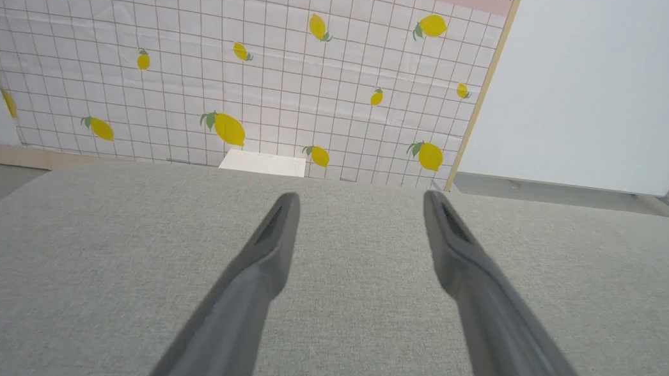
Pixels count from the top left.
**The surface at (565, 101) further away than the wall at (228, 75)?
A. No
B. Yes**
B

**Is the surface at (11, 320) located more distant from the camera compared to the surface at (505, 222)?
A. Yes
B. No**
B

**Who is nearer to the camera, the surface at (205, 214) or the surface at (173, 295)?
A. the surface at (205, 214)
B. the surface at (173, 295)**
B

